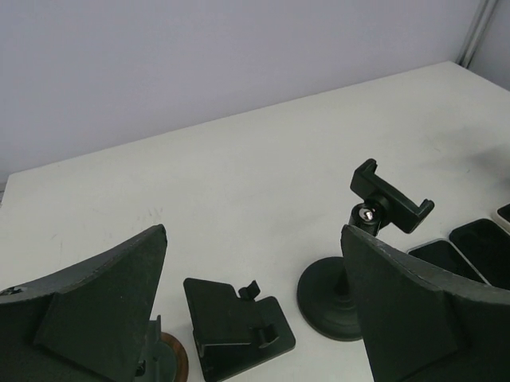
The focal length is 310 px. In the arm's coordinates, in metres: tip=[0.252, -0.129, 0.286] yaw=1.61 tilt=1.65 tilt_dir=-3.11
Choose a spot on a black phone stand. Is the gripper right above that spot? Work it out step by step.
Black phone stand: pixel (241, 332)
Where the gripper would land: (275, 381)
Gap right in the picture ~ -0.029 m
Gap up in the picture ~ 0.024 m
Picture right, in the arm's axes = (cos(yaw), sin(yaw)) = (cos(1.61), sin(1.61)) = (-0.039, 0.999)
Picture up, in the arm's axes = (-sin(yaw), cos(yaw)) = (-0.999, -0.039)
Move = gap right * picture right + gap up * picture up = -0.029 * (-0.039, 0.999) + 0.024 * (-0.999, -0.039) = (-0.023, -0.030) m
Goal = tip + move = (0.252, -0.129) + (-0.023, -0.030) = (0.229, -0.159) m
Length of the move = sqrt((-0.023)**2 + (-0.030)**2) = 0.038 m
Lined up (within 0.02 m)? 0.038 >= 0.02, so no
